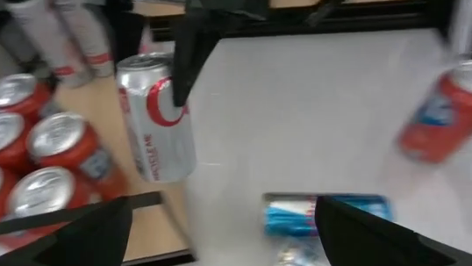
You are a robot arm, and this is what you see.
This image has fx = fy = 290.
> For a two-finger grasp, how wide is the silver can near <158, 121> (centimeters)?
Roughly 5.9 centimeters.
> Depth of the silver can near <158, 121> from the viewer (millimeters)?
About 253 millimeters.
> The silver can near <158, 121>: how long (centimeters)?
That's around 12.4 centimeters.
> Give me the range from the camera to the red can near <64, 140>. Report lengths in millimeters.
About 268 millimeters from the camera.
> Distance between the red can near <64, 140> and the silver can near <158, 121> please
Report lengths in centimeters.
roughly 9.4 centimeters
